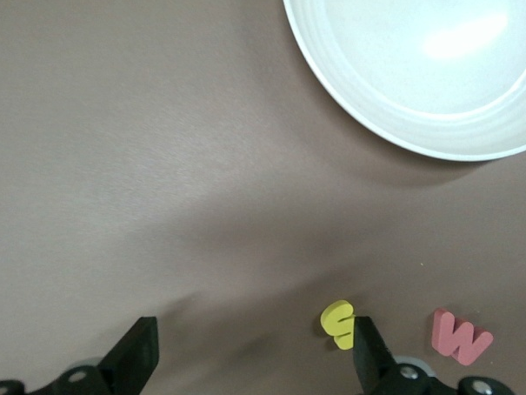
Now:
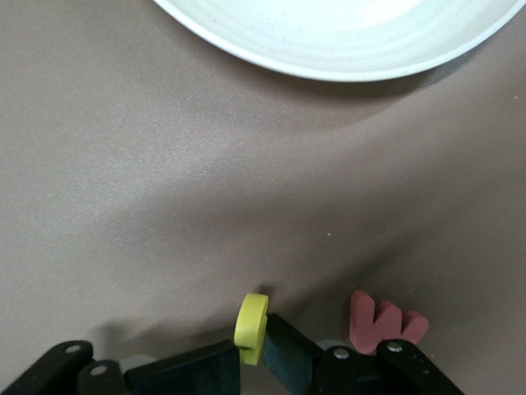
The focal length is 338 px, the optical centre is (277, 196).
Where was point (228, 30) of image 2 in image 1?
[368, 113]
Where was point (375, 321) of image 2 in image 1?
[453, 332]
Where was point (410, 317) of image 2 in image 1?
[480, 331]
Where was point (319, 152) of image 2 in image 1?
[418, 202]
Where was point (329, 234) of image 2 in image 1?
[421, 263]
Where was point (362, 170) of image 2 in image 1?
[448, 217]
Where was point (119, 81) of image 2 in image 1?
[281, 141]
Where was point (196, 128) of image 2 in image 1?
[332, 178]
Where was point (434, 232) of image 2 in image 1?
[498, 267]
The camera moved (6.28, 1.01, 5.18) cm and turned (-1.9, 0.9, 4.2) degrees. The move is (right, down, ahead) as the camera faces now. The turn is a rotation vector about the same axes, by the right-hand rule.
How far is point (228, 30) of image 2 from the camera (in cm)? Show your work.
Match in image 1: (368, 113)
Lens distortion: small
Corrected for the turn = (368, 113) rotated by (1.9, -0.9, -4.2) degrees = (356, 95)
Shift in x = 356 - 228 = 128 px
Pixels from centre = 356 - 277 = 79 px
Depth = (focal length * move right - pixels from centre * move ahead) / shift = (338 * 6.28 - 79 * 5.18) / 128 = (2122.64 - 409.22) / 128 = 1713.42 / 128 = 13.4 cm
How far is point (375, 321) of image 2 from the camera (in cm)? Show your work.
Match in image 1: (453, 332)
Lens distortion: small
Corrected for the turn = (453, 332) rotated by (1.9, -0.9, -4.2) degrees = (453, 305)
Shift in x = 453 - 375 = 78 px
Pixels from centre = 453 - 277 = 176 px
Depth = (focal length * move right - pixels from centre * move ahead) / shift = (338 * 6.28 - 176 * 5.18) / 78 = (2122.64 - 911.68) / 78 = 1210.96 / 78 = 15.5 cm
